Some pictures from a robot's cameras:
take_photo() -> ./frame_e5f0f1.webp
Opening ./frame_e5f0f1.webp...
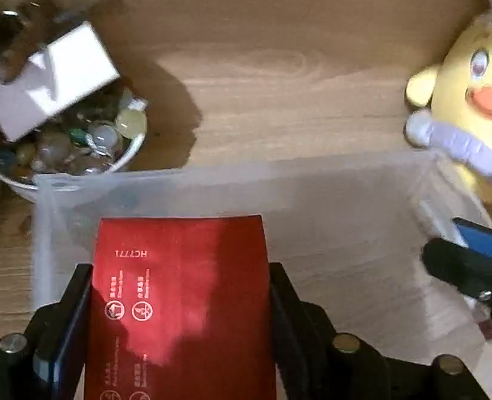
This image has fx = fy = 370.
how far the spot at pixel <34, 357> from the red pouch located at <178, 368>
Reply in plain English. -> Around 3.8 centimetres, point to point.
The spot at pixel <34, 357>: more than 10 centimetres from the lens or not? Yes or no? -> No.
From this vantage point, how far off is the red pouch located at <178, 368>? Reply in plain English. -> About 9.0 centimetres.
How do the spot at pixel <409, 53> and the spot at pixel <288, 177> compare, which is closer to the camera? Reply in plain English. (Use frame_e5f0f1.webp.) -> The spot at pixel <288, 177>, by the look of it.
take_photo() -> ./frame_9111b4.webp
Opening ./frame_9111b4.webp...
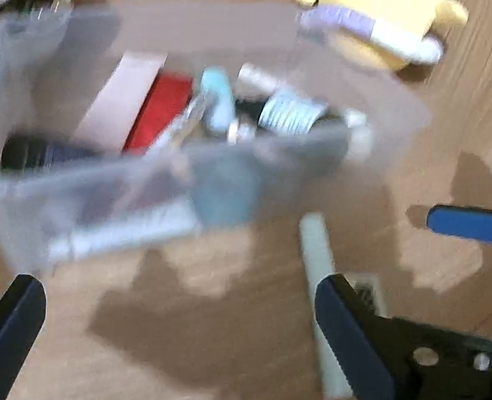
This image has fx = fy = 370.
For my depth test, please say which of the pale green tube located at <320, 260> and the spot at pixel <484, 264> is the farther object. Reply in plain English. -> That's the spot at pixel <484, 264>.
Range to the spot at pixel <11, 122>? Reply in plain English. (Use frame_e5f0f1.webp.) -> Depth: 16.7 centimetres.
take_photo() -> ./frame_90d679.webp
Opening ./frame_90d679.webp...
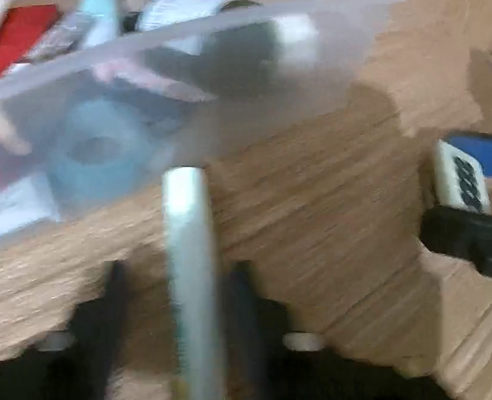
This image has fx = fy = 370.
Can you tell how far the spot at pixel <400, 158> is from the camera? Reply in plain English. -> Roughly 18.4 centimetres from the viewpoint.
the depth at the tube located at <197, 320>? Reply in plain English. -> I'd estimate 11.4 centimetres.
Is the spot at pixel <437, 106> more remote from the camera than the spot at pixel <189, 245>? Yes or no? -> Yes.
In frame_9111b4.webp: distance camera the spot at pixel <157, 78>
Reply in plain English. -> Somewhere near 24.9 centimetres.
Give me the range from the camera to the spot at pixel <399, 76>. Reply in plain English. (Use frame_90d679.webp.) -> Maybe 22.3 centimetres.
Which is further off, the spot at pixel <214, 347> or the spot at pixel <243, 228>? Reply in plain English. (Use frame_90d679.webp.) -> I think the spot at pixel <243, 228>.
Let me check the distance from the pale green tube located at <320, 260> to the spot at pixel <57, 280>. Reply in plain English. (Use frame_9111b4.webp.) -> My estimate is 14.3 centimetres.
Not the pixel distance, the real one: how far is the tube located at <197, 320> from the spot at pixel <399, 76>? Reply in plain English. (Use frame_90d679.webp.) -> It's about 20.0 centimetres.
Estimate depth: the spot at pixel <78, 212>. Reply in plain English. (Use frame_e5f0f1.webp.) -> It's roughly 16.9 centimetres from the lens.
